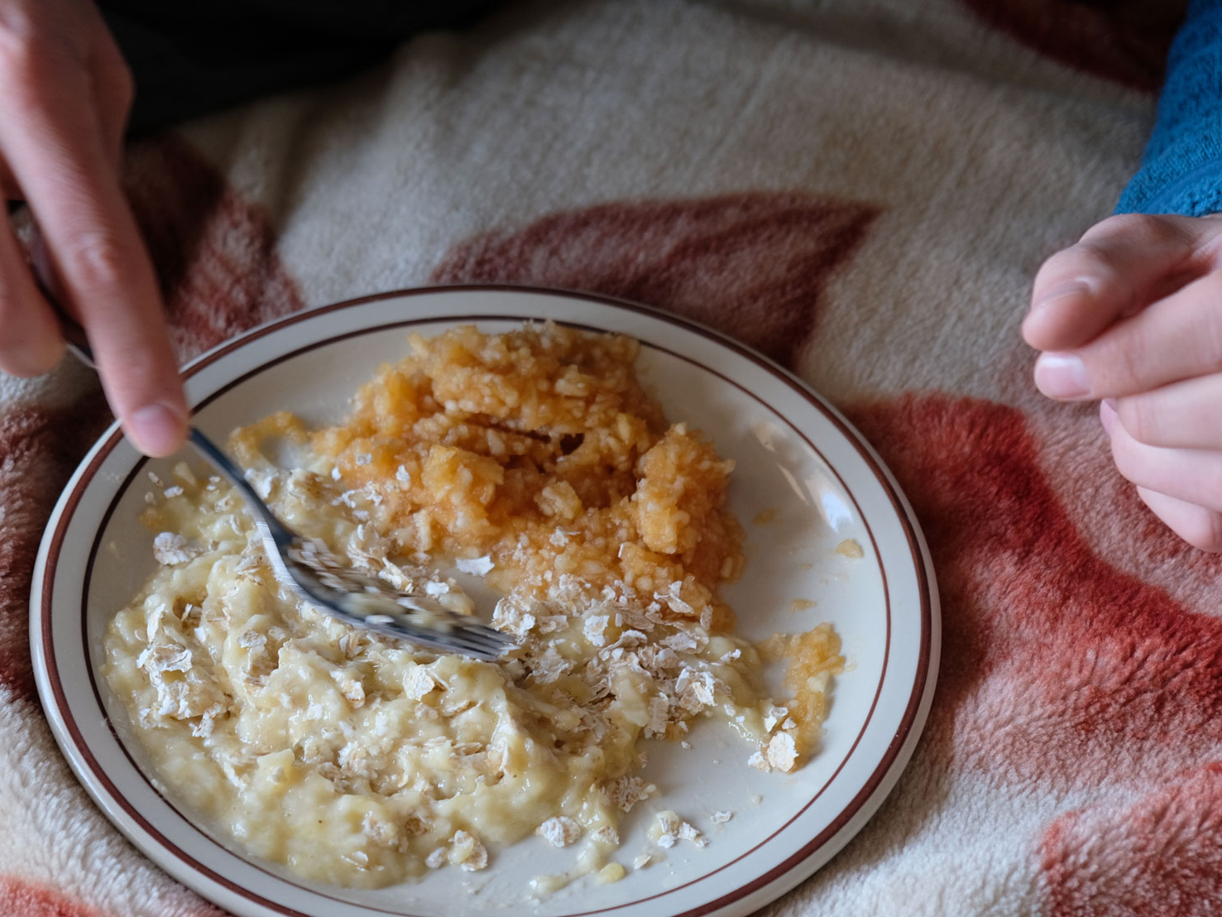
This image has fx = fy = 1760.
- camera range to the metal fork seen at (326, 566) (m): 0.480
- the metal fork seen at (326, 566) distance from the white ceramic plate seen at (687, 779) (m): 0.113
- camera depth of the white ceramic plate seen at (687, 779) (m): 0.458
- line length the spot at (125, 635) to the spot at (511, 598) (m): 0.105
